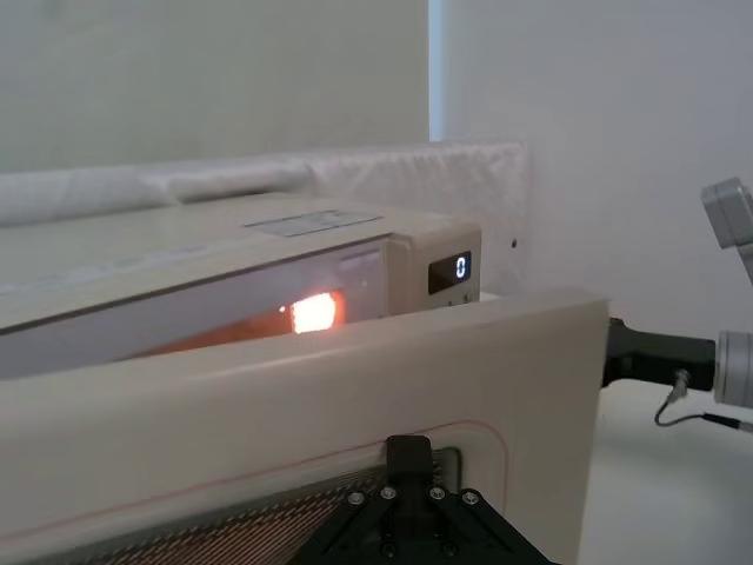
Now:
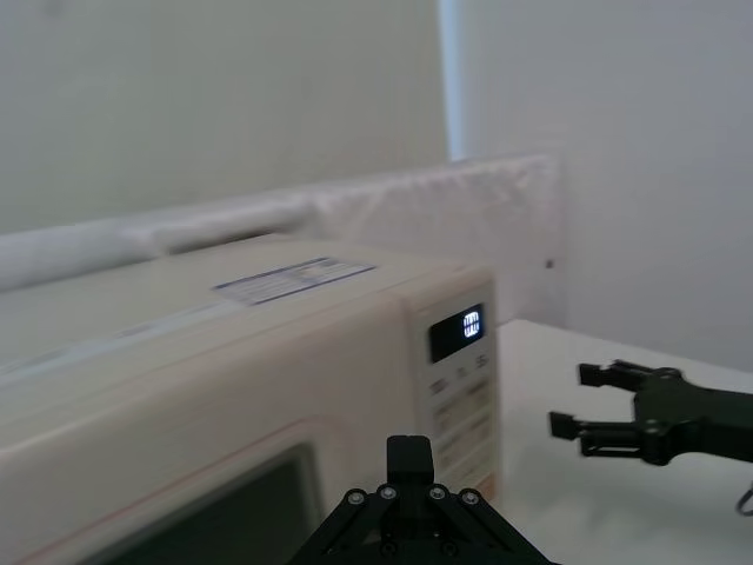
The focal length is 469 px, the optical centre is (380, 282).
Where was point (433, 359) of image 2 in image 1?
[429, 291]
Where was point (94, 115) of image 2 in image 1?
[108, 68]
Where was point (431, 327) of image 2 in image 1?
[429, 265]
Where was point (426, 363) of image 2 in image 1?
[424, 293]
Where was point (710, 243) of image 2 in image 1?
[655, 231]
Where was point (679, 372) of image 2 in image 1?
[622, 321]
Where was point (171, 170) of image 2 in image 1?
[176, 127]
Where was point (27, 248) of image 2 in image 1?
[57, 186]
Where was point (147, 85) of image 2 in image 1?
[159, 44]
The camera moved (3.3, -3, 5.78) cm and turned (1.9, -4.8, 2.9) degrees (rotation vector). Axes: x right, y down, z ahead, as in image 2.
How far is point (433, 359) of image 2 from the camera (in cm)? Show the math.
In image 1: (429, 291)
Lens distortion: small
Without the rotation = (429, 291) rotated by (-1.9, 4.8, -2.9) degrees = (470, 303)
Disparity in y = 303 − 359 = -56 px
Pixels from centre = 303 − 282 = 21 px
Depth = (focal length × move down − pixels from centre × move ahead) / disparity = (469 × (-3) − 21 × 5.78) / (-56) = (-1407 − 121.38) / (-56) = -1528.38 / (-56) = 27.3 cm
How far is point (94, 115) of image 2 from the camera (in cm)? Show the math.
In image 1: (108, 68)
Lens distortion: small
Without the rotation = (108, 68) rotated by (-1.9, 4.8, -2.9) degrees = (152, 108)
Disparity in x = 152 − 94 = 58 px
Pixels from centre = 152 − 380 = -228 px
Depth = (focal length × move right − pixels from centre × move ahead) / disparity = (469 × 3.3 − (-228) × 5.78) / 58 = (1547.7 − (-1317.84)) / 58 = 2865.54 / 58 = 49.4 cm
